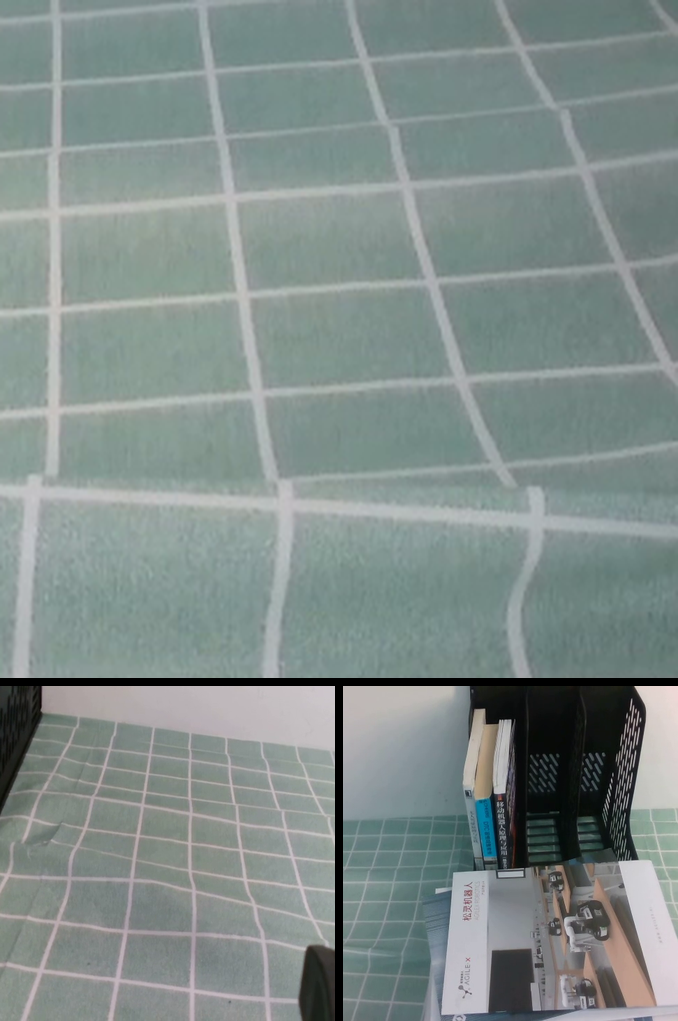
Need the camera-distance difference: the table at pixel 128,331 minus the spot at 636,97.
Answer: -0.085 meters
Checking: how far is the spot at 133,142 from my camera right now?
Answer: 0.483 meters
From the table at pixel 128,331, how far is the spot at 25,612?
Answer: 0.114 meters
